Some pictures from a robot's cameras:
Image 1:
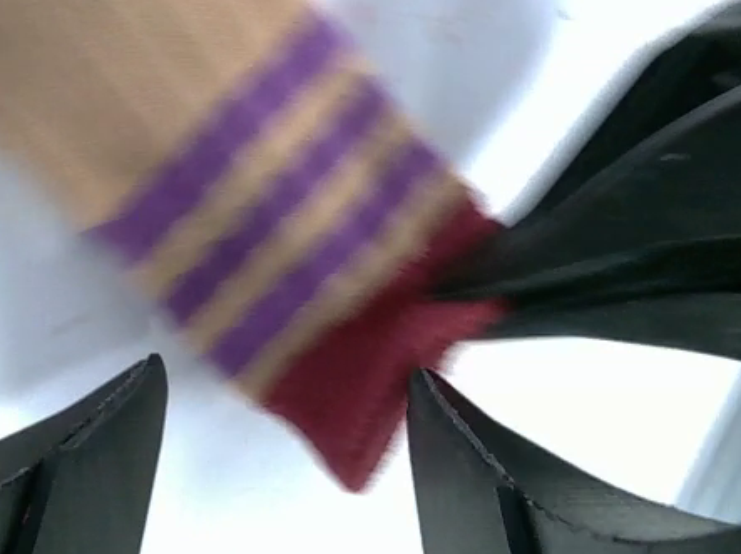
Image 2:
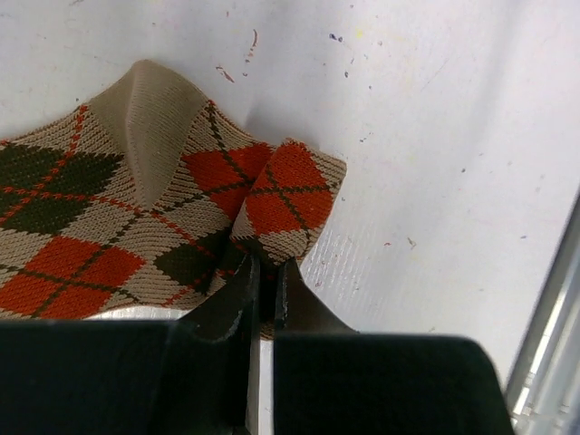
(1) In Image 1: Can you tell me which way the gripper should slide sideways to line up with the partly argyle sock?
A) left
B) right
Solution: A
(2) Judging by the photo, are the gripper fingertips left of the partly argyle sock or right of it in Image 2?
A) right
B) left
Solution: A
